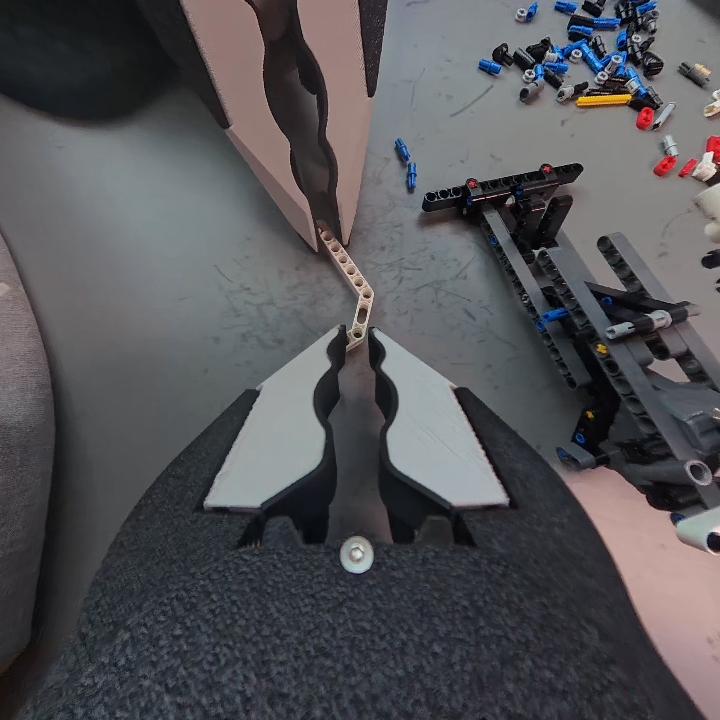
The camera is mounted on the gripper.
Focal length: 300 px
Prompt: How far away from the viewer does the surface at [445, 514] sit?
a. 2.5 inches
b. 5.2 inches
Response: a.

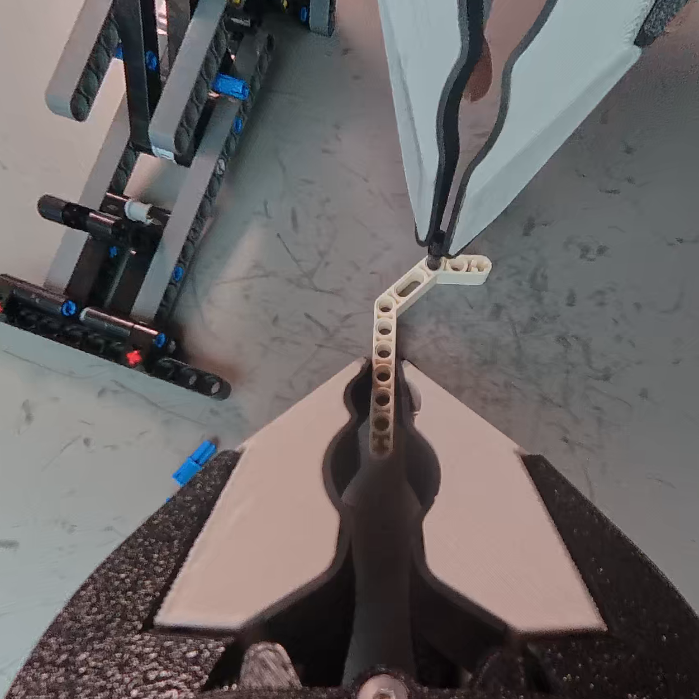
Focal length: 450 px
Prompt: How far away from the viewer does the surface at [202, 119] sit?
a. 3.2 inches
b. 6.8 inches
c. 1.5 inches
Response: b.

